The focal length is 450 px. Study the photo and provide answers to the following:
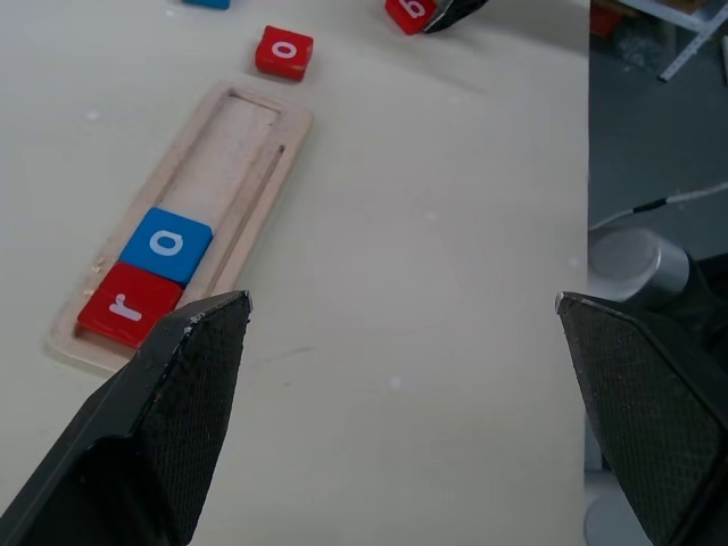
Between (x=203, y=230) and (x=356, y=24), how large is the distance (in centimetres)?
18.5

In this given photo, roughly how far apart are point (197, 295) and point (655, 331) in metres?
0.17

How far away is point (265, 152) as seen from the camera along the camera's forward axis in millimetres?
233

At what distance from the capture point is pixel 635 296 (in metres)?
0.40

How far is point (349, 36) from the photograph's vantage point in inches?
11.33

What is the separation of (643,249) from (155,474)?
44.3cm

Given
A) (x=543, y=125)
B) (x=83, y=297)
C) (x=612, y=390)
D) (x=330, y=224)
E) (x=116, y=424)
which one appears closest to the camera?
(x=116, y=424)

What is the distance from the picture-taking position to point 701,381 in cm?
6.2

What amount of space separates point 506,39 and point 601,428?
1.038ft

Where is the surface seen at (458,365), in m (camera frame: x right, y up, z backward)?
(0.044, -0.042, -0.208)

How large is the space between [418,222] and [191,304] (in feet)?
0.54

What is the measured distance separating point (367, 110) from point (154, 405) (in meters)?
0.23

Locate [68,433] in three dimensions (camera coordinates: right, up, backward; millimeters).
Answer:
(-39, -21, -59)

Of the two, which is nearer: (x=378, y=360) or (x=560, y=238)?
(x=378, y=360)

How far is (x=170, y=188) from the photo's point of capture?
21.6 cm

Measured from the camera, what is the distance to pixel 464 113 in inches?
11.02

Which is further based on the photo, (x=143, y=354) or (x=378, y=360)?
(x=378, y=360)

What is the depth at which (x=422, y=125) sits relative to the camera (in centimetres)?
26.8

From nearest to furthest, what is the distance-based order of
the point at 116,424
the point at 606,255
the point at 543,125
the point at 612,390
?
the point at 116,424 → the point at 612,390 → the point at 543,125 → the point at 606,255

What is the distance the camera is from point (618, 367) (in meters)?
0.08

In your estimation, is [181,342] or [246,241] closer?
[181,342]

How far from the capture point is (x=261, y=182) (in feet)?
0.74

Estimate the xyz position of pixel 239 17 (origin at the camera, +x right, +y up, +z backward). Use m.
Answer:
(-0.078, 0.161, -0.277)
